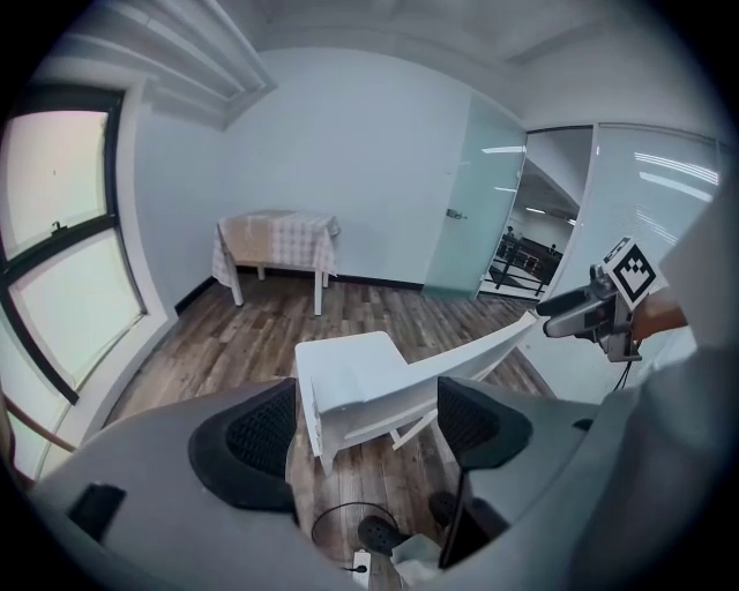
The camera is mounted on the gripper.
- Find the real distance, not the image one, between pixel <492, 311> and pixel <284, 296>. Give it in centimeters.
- Somewhere around 254.7 cm.
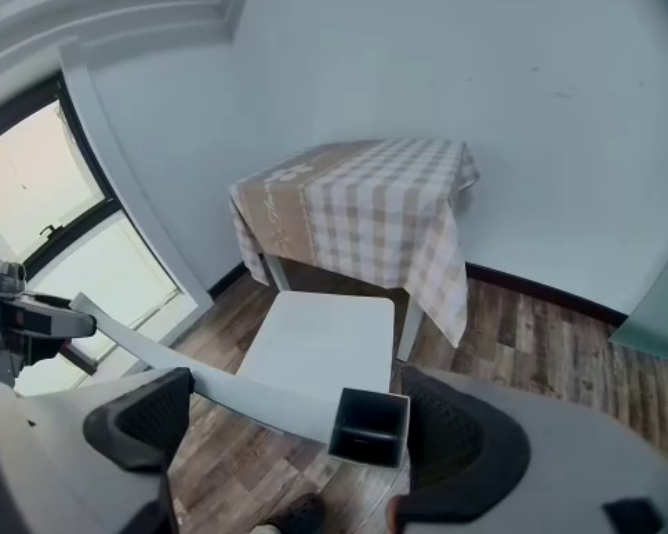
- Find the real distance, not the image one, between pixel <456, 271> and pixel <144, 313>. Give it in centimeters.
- Somewhere around 179.2 cm.
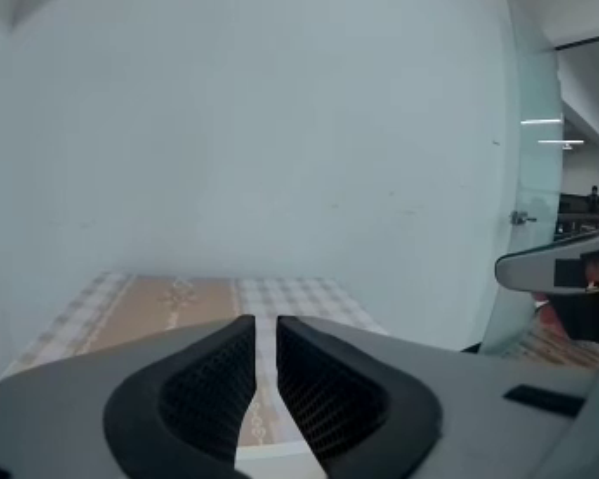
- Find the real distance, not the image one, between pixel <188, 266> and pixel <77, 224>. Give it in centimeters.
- Somewhere around 40.8 cm.
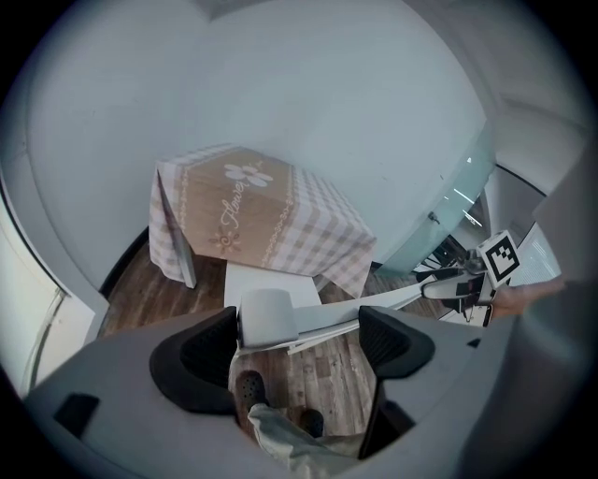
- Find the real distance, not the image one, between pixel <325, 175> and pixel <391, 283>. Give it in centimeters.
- Somewhere around 174.6 cm.
